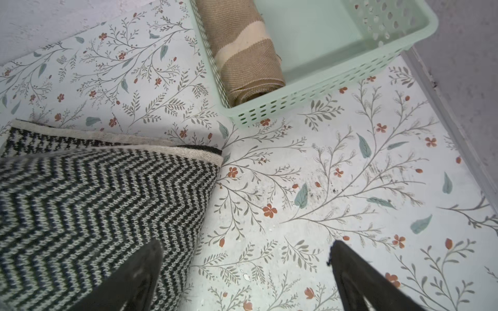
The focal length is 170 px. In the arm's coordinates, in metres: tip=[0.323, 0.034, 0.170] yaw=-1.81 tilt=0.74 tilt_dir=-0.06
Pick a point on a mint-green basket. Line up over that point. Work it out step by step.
Mint-green basket: at (307, 97)
Going straight down, the gripper lands at: (265, 222)
Offset right in the picture ≈ 0.065 m
Offset up in the picture ≈ 0.163 m
Picture right, in the arm's axes = (cos(yaw), sin(yaw)) = (cos(-1.81), sin(-1.81)) = (-0.237, -0.972)
Picture up, in the arm's axes = (-sin(yaw), cos(yaw)) = (0.972, -0.237)
Move = offset right × picture right + offset up × picture up = 0.065 × (-0.237, -0.972) + 0.163 × (0.972, -0.237) = (0.143, -0.102) m
New position = tip + move = (0.323, 0.034) + (0.143, -0.102) = (0.466, -0.068) m
Length of the move = √(0.143² + (-0.102)²) = 0.176 m
Lined up before moving (within 0.02 m)? 0.176 ≥ 0.02, so no
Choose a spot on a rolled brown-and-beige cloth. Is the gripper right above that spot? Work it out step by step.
Rolled brown-and-beige cloth: at (242, 54)
Going straight down, the gripper lands at: (265, 222)
Offset right in the picture ≈ -0.022 m
Offset up in the picture ≈ 0.200 m
Picture right, in the arm's axes = (cos(yaw), sin(yaw)) = (cos(-1.81), sin(-1.81)) = (-0.237, -0.972)
Picture up, in the arm's axes = (-sin(yaw), cos(yaw)) = (0.972, -0.237)
Move = offset right × picture right + offset up × picture up = -0.022 × (-0.237, -0.972) + 0.200 × (0.972, -0.237) = (0.200, -0.026) m
New position = tip + move = (0.323, 0.034) + (0.200, -0.026) = (0.523, 0.008) m
Length of the move = √(0.200² + (-0.026)²) = 0.202 m
Lined up (within 0.02 m)? 0.202 ≥ 0.02, so no
